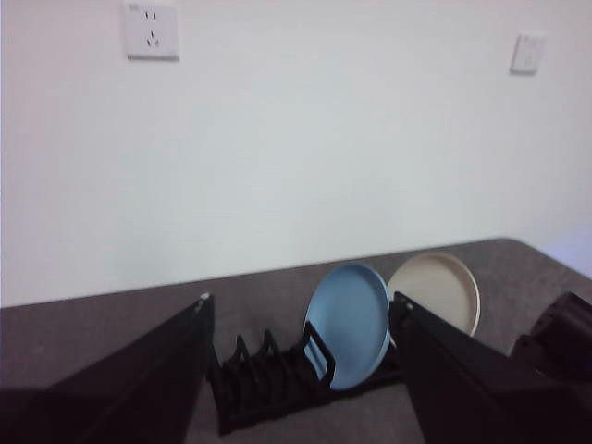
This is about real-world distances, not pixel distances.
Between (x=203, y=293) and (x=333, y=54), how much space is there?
56.4cm

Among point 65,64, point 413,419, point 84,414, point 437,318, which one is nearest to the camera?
point 84,414

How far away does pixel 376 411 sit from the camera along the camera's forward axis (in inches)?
25.33

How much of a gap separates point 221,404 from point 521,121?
0.97m

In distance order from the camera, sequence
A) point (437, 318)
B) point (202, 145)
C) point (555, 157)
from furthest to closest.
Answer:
point (555, 157), point (202, 145), point (437, 318)

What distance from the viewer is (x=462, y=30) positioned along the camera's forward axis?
92.5 centimetres

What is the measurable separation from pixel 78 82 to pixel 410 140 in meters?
0.69

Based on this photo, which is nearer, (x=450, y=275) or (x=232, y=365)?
(x=232, y=365)

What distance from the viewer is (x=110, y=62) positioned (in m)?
0.72

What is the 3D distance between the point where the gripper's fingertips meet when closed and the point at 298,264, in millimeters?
894

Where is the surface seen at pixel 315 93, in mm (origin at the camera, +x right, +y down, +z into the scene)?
(27, -266, 867)

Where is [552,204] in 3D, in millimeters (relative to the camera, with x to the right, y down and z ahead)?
(736, -52, 1246)

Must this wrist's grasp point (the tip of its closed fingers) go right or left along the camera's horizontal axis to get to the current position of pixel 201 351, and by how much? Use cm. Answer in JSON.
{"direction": "left", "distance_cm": 2.8}

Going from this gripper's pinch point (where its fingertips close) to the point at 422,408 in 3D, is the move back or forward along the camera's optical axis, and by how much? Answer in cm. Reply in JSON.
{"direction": "back", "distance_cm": 2.4}

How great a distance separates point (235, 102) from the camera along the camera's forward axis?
2.686ft

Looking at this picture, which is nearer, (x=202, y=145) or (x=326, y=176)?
(x=202, y=145)

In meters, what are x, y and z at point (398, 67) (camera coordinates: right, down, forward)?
(0.205, -0.335, 0.907)

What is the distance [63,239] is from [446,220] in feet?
2.97

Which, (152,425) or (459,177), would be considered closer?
(152,425)

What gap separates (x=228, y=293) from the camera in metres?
0.90

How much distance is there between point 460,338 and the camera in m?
0.10

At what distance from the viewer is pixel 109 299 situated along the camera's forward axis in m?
0.86

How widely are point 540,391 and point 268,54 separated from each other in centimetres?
82.3

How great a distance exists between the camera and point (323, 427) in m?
0.61

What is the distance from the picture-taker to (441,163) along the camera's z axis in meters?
1.05

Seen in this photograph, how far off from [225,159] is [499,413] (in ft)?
2.70

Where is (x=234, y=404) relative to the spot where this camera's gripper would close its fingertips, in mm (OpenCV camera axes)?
(-99, 237, 478)
